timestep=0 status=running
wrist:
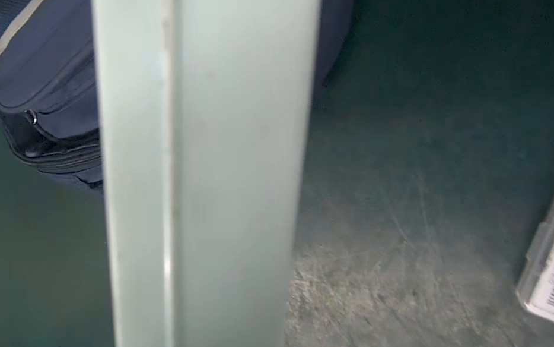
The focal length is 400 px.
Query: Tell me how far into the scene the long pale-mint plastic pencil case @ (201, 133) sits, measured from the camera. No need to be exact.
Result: About 50 mm from the camera.
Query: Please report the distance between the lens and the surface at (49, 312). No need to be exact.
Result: About 393 mm.
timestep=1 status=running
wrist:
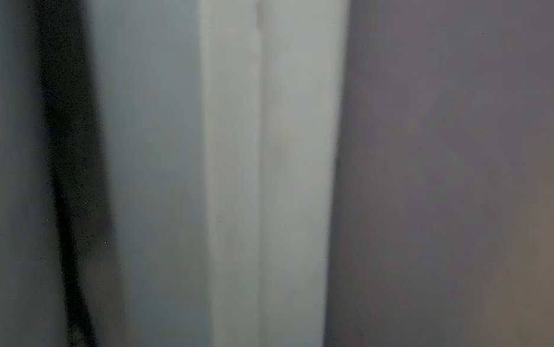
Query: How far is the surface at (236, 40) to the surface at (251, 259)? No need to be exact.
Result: approx 33 mm
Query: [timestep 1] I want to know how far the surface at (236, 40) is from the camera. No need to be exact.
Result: Estimated at 54 mm.
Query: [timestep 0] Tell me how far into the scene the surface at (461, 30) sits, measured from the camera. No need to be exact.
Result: Looks like 233 mm.
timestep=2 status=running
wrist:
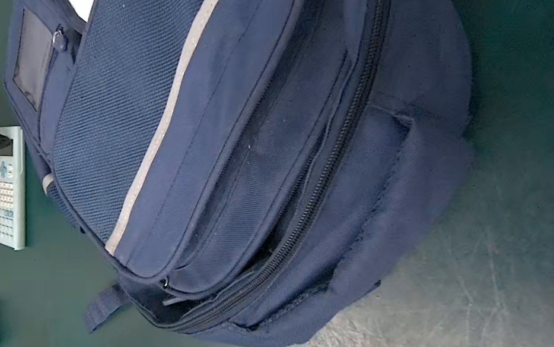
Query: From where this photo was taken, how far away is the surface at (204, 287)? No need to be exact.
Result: It's 260 mm away.
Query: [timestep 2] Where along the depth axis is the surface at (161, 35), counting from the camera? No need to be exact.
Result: Maybe 244 mm.
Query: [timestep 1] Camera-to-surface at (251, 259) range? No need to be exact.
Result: Somewhere near 68 mm.
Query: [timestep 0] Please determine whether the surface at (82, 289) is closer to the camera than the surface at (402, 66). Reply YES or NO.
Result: NO.
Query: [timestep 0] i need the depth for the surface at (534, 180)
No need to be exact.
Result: I'd estimate 233 mm.
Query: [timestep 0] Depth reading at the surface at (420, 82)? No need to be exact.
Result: 243 mm, roughly.
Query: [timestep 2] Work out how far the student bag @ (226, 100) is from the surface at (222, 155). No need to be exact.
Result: About 27 mm.
